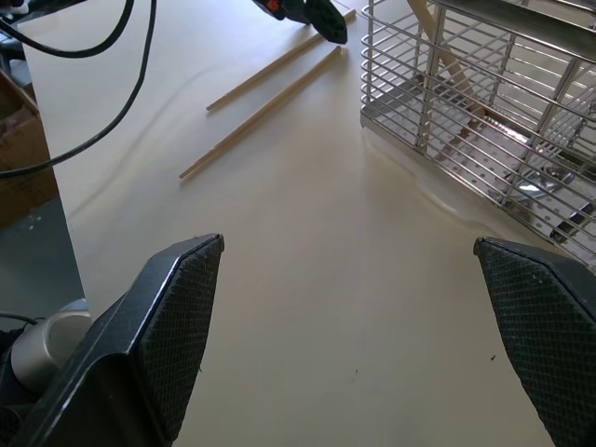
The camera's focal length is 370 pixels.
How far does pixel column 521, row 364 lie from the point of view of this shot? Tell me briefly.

Approximately 0.08 meters.

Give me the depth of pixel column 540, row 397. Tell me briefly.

Close to 0.07 meters.

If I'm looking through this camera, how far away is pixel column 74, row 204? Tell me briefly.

0.33 meters or so.

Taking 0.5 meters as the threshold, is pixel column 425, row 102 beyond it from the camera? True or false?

False

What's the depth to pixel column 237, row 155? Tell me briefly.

0.34 meters from the camera.

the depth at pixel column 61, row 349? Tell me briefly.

It's about 0.36 meters away.

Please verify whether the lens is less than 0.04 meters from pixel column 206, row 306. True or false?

False

